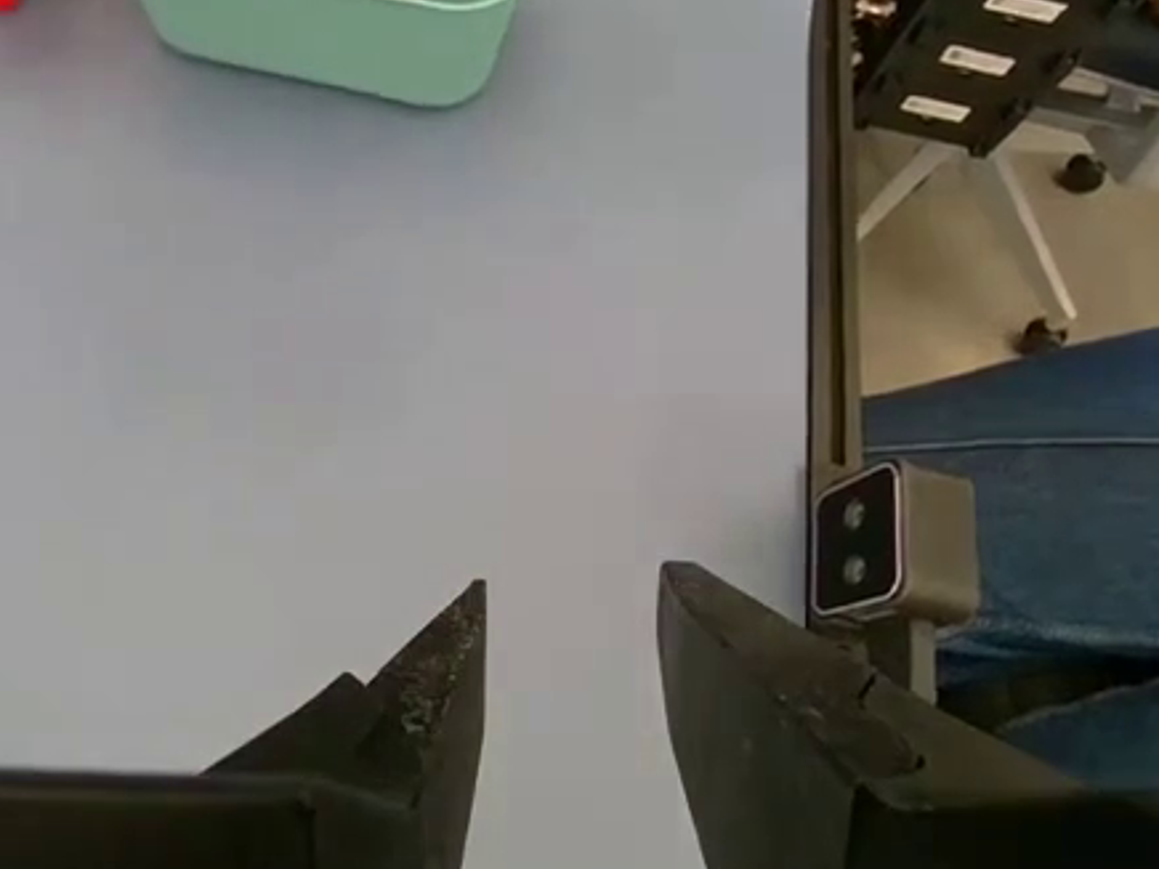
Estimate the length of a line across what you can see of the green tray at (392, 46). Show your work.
True size: about 13.0 cm
Edge pixels: (163, 37), (501, 37)
Size in pixels = 501 - 163 = 338 px
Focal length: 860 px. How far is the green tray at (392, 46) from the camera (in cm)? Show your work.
Depth = focal length * true size / size in pixels = 860 * 13.0 / 338 = 33.1 cm
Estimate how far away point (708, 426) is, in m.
0.315
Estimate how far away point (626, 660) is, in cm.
27.9
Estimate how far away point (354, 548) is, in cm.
28.1
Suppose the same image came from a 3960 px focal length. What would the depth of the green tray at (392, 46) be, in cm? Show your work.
Depth = focal length * true size / size in pixels = 3960 * 13.0 / 338 = 152.3 cm
